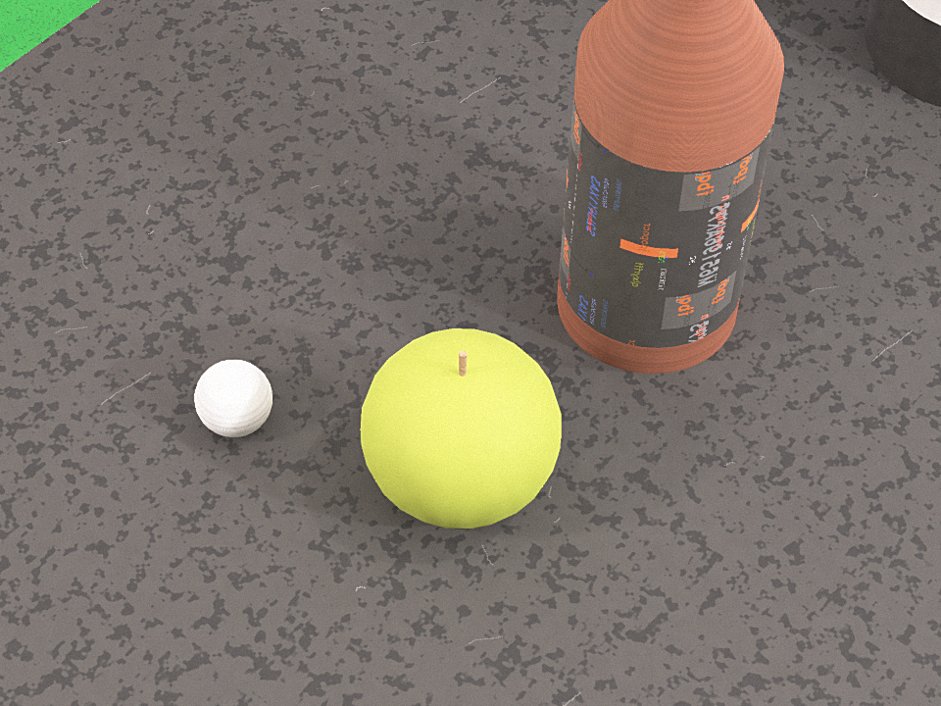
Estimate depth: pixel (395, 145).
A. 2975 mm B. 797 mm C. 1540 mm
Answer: B.
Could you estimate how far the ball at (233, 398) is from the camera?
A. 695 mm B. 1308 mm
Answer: A.
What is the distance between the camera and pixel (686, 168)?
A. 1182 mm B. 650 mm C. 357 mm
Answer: B.
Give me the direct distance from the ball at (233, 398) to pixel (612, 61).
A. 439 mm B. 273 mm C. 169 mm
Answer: C.
